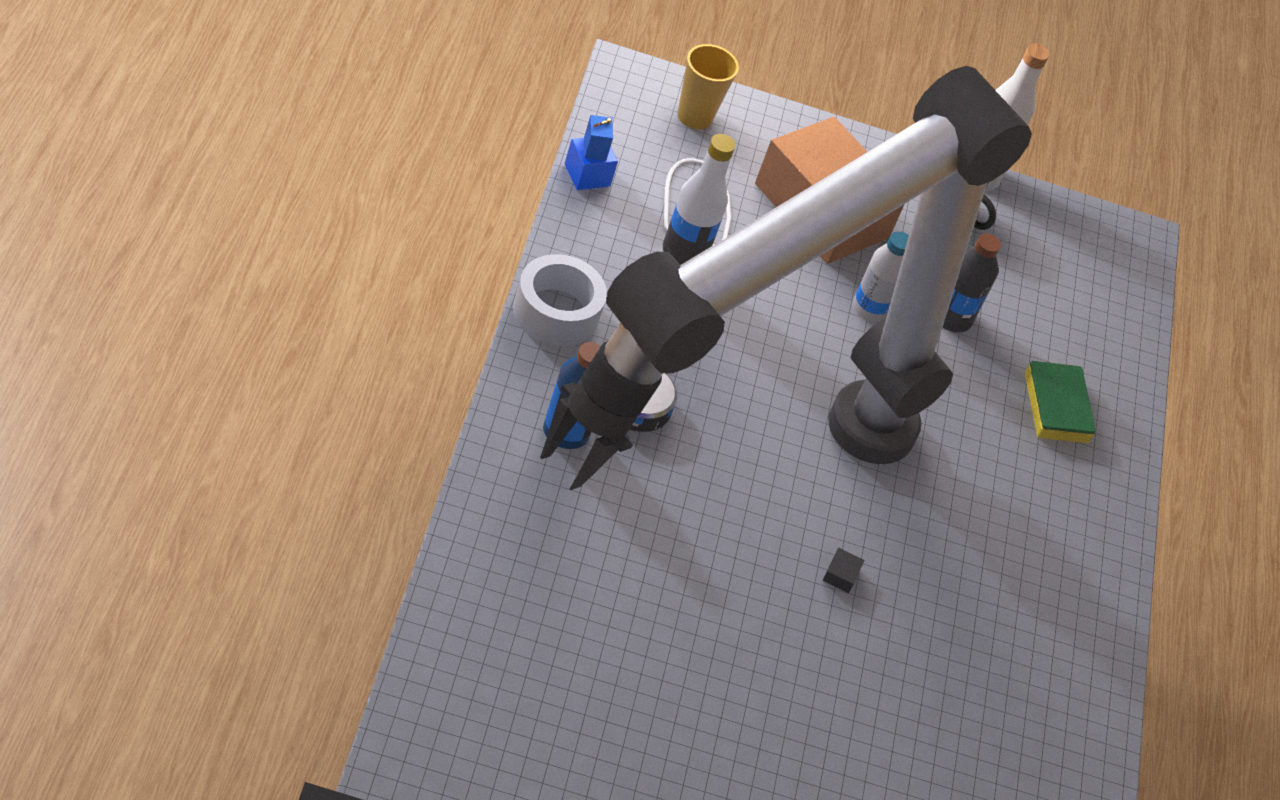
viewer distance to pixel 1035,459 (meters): 2.9
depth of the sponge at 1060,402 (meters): 2.9
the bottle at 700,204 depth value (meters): 2.8
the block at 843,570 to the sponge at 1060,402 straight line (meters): 0.4
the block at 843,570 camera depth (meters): 2.7
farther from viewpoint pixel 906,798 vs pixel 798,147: pixel 798,147
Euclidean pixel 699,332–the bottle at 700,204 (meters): 0.5
